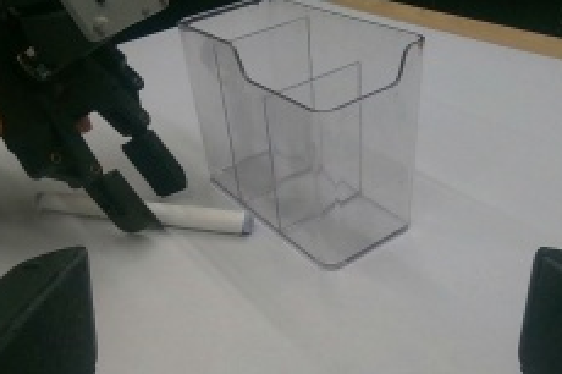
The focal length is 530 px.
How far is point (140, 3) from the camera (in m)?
0.26
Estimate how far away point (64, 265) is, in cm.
8.4
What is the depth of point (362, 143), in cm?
23.6
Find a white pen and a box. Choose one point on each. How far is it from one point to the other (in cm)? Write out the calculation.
White pen: at (218, 221), depth ≈ 29.7 cm
Box: at (265, 37), depth ≈ 28.3 cm
Offset in the image plane ≈ 10.1 cm
Depth offset = 29.7 - 28.3 = 1.4 cm
Total distance = √(offset in the image plane² + depth offset²) = √(10.1² + 1.4²) = 10.2 cm
